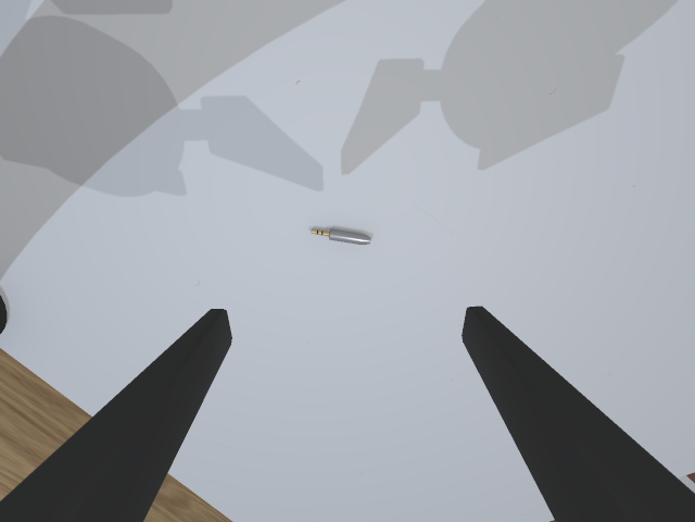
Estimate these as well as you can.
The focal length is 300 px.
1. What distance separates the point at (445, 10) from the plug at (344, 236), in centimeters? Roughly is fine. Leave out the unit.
15
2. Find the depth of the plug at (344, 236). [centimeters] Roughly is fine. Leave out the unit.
22
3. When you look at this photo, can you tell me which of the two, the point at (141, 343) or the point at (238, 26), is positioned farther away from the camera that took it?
point at (141, 343)
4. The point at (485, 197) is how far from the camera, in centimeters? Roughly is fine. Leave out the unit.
22
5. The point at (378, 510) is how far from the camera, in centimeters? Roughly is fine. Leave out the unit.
38
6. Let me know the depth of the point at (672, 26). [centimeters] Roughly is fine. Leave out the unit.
19
